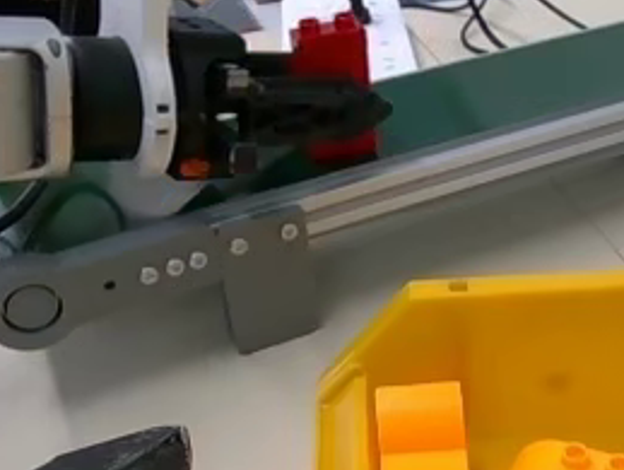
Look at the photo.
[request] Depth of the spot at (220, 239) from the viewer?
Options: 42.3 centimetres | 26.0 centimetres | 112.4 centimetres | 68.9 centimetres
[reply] 42.3 centimetres
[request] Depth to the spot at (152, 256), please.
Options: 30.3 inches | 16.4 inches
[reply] 16.4 inches
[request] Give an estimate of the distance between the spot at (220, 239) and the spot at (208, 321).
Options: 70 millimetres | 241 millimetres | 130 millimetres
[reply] 70 millimetres
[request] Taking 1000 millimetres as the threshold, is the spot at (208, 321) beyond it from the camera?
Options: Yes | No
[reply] No
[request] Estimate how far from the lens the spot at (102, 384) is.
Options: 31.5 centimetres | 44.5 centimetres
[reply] 44.5 centimetres
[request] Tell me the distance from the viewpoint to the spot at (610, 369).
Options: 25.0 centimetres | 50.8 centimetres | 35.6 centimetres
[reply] 35.6 centimetres
